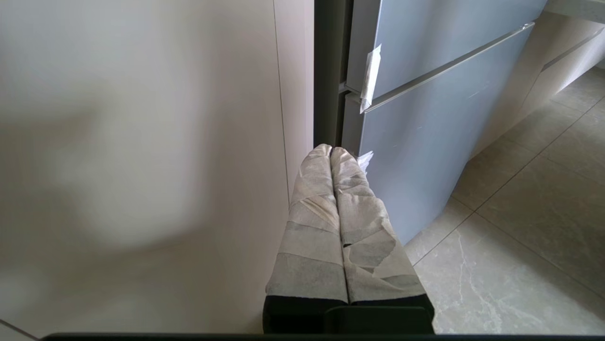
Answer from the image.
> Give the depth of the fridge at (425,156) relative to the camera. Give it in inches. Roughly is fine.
31 inches
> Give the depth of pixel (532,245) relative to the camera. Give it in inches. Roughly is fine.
48 inches
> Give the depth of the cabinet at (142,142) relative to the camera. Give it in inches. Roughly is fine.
15 inches
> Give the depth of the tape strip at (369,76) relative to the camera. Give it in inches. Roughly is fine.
18 inches
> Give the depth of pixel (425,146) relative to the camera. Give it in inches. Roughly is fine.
29 inches
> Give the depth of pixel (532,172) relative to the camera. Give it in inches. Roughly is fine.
59 inches
